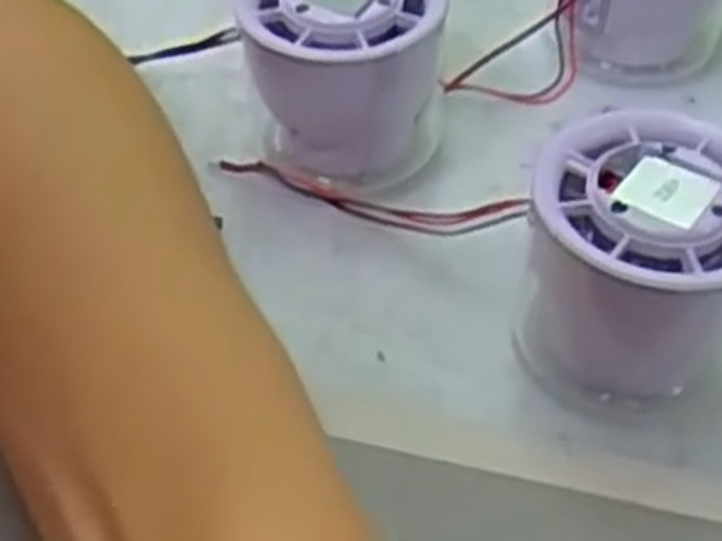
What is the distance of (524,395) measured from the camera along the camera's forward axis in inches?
11.68

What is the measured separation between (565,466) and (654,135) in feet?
0.267

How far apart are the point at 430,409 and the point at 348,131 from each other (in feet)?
0.304

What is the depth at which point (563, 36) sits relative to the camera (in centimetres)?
38.2

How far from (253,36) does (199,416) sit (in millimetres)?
170

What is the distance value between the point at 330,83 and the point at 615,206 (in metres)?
0.089

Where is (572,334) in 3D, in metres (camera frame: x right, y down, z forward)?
(0.053, 0.016, 0.302)

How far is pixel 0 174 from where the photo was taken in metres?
0.248

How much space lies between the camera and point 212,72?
378 mm

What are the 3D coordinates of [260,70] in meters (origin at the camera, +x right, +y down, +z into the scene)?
(-0.028, -0.056, 0.329)

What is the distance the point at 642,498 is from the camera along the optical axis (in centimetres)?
27.5

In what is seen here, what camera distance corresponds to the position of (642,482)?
0.911ft

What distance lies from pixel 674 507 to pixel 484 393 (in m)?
0.052

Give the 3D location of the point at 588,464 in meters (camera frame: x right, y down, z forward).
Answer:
(0.053, 0.045, 0.282)

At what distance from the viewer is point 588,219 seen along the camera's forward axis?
27.1 centimetres

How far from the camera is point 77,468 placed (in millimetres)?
180

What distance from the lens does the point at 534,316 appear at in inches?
12.12
